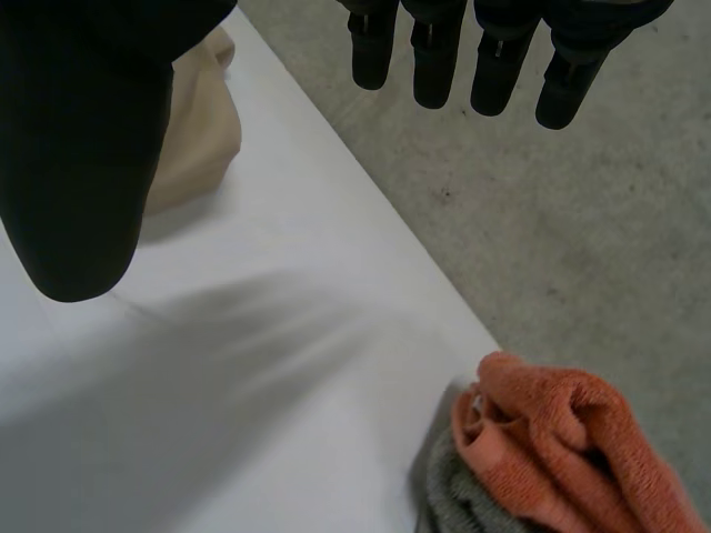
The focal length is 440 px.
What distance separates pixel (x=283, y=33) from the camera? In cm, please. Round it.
73 cm
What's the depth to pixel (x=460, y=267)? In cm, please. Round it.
66 cm
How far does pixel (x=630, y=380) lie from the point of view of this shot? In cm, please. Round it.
58 cm
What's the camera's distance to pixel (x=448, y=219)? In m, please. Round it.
0.65 m
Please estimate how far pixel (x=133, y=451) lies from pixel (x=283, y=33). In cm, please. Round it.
72 cm
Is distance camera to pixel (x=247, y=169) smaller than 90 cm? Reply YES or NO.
YES
